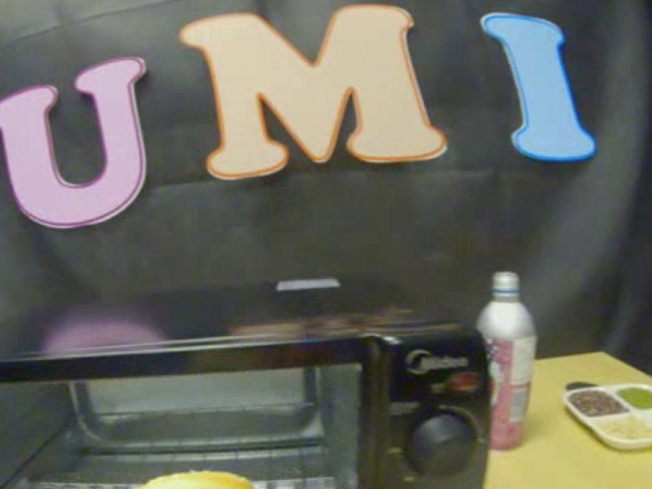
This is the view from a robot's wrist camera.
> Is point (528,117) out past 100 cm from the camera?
nope
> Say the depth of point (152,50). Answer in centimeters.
71.2
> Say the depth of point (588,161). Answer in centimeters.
75.1
